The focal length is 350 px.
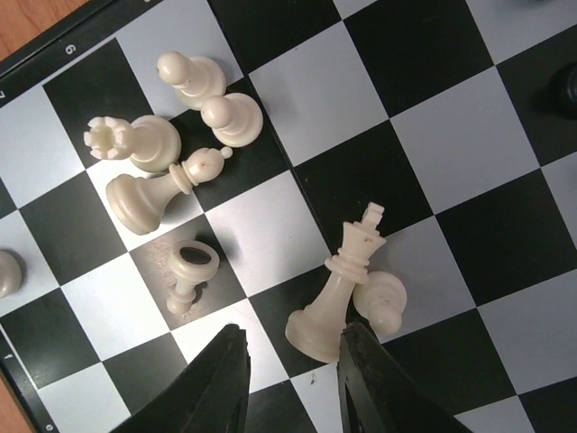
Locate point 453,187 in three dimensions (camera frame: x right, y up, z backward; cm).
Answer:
(4.8, 0.8, -10.3)

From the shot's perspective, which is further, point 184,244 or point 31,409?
point 31,409

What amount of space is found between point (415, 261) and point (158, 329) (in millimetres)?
90

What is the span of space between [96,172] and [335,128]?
0.08 metres

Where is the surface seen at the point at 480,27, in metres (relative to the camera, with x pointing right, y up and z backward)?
(0.053, 0.052, -0.096)

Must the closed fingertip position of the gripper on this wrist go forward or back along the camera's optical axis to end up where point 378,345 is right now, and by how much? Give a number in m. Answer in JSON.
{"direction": "back", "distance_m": 0.022}

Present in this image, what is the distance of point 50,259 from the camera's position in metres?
0.13

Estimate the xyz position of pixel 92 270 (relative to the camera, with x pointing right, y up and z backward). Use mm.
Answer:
(-70, -19, -125)

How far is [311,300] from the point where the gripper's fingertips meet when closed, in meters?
0.02

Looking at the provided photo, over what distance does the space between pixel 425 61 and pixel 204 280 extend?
3.56 inches

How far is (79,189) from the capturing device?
0.12 m

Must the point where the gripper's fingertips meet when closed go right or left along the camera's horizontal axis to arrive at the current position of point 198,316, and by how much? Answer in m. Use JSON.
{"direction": "left", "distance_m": 0.032}

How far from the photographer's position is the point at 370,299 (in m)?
0.10

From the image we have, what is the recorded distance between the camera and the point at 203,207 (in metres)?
0.12

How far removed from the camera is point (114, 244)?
12.2 centimetres

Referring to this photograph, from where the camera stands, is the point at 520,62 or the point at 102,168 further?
the point at 102,168

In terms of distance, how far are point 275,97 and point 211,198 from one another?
0.04 metres

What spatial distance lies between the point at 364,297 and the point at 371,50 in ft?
0.23

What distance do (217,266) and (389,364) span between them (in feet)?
0.20

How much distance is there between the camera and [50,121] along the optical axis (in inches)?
4.71

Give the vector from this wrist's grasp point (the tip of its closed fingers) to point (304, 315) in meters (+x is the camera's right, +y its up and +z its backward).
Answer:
(0.003, 0.005, -0.008)

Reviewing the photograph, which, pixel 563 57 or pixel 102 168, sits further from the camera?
pixel 102 168

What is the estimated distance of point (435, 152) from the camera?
0.10 meters

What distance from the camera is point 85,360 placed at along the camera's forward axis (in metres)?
0.13

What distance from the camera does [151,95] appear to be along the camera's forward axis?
0.371 ft
